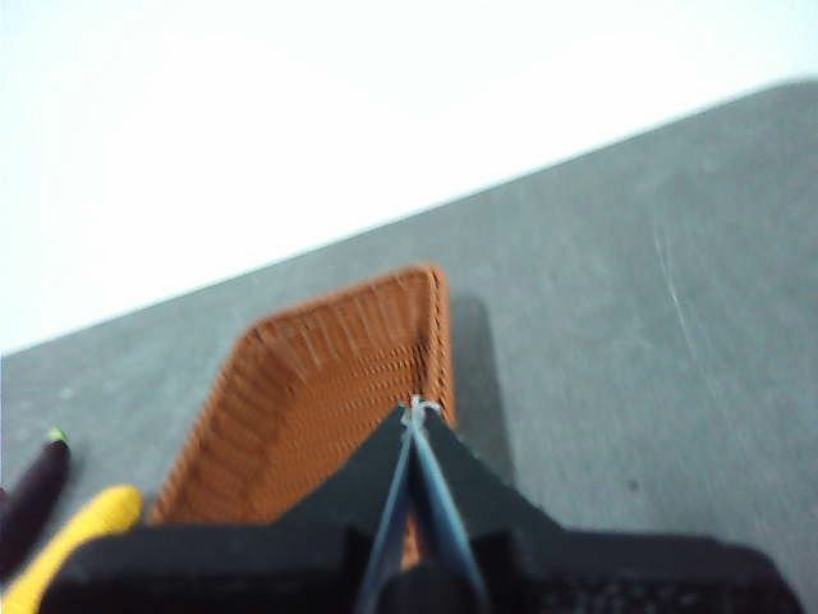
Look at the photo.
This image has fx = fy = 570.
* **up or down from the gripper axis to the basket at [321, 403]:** down
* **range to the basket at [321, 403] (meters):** 0.482
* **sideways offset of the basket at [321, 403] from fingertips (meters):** left by 0.081
